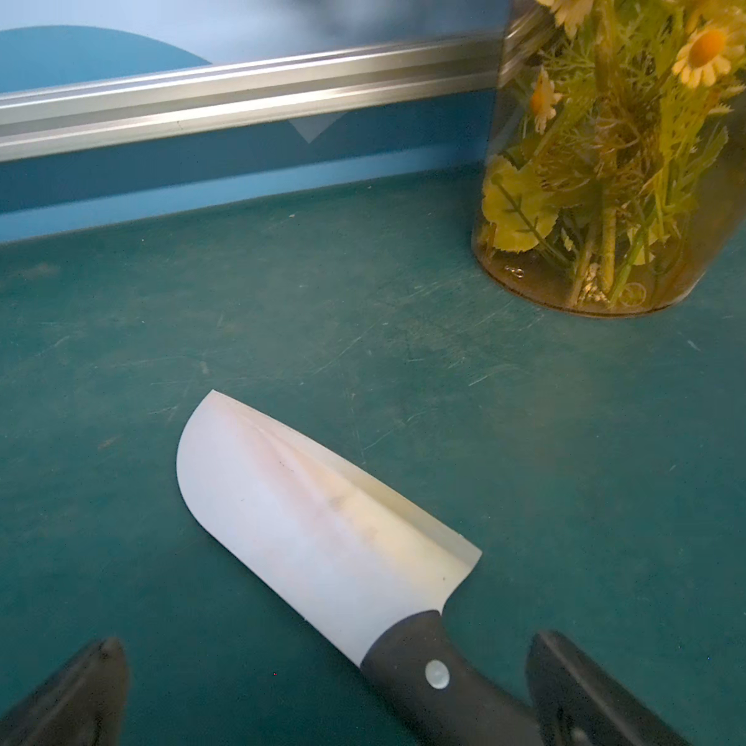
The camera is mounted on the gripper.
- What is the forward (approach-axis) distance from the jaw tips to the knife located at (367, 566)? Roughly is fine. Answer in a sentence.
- Looking down the gripper's axis, the fingertips are behind the knife located at (367, 566) by 5 centimetres.
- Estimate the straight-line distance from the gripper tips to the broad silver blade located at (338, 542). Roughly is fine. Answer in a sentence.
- From the fingertips, the distance to the broad silver blade located at (338, 542) comes to 6 centimetres.
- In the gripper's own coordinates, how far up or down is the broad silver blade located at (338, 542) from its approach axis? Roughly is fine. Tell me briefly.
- It's 3 centimetres down.
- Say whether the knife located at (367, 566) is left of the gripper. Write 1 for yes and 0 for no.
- 0
